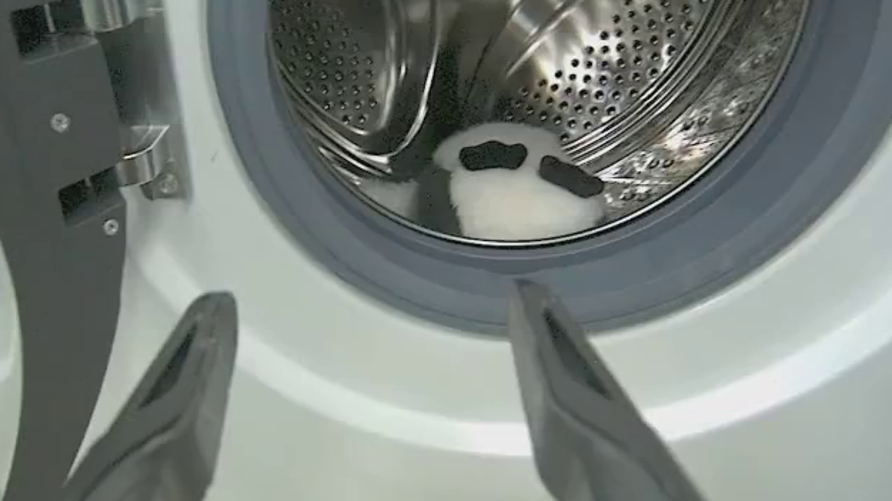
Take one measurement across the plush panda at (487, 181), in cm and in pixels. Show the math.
True span ~ 14.3 cm
Opposite edges: (416, 181), (602, 181)
Apparent span = 602 - 416 = 186 px
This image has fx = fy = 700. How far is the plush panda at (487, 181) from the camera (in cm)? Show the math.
Depth = focal length * true span / apparent span = 700 * 14.3 / 186 = 53.8 cm
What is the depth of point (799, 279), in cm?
38.6
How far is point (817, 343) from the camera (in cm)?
40.1
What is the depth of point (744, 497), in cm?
44.8
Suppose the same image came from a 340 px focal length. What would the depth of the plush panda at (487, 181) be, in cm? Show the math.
Depth = focal length * true span / apparent span = 340 * 14.3 / 186 = 26.1 cm
